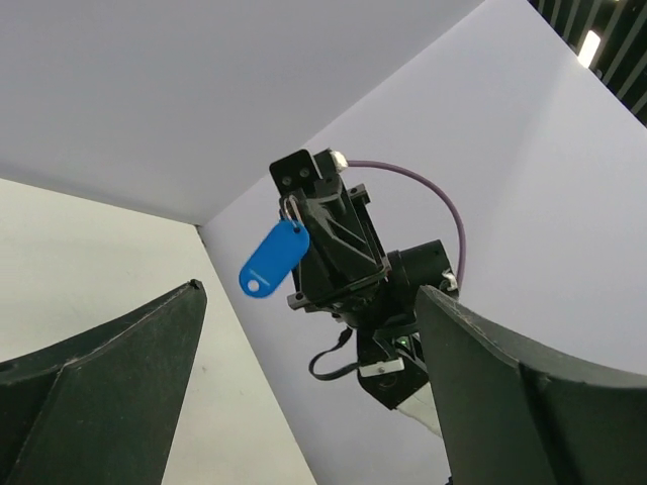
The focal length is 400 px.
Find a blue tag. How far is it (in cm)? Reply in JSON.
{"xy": [281, 250], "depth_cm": 20.5}
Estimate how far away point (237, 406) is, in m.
0.776
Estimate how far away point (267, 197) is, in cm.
104.7
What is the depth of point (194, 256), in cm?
97.8
